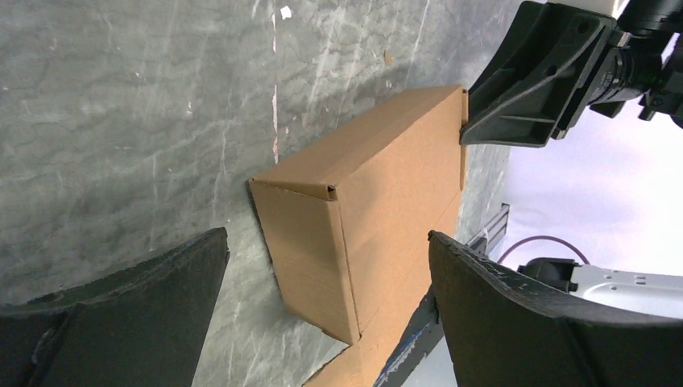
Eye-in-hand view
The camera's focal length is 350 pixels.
Operator: Of the point at (x=18, y=67) and the point at (x=173, y=70), which sits deeper in the scene?
Robot: It would be the point at (x=173, y=70).
Operator: distance camera the point at (x=188, y=164)
Give it in cm.
Robot: The depth is 15 cm.
Operator: Okay, the point at (x=295, y=331) versus the point at (x=188, y=137): which one's closer to the camera?
Robot: Closer: the point at (x=188, y=137)
Operator: Which is at less depth: the point at (x=355, y=38) or the point at (x=614, y=193)?
Robot: That's the point at (x=355, y=38).
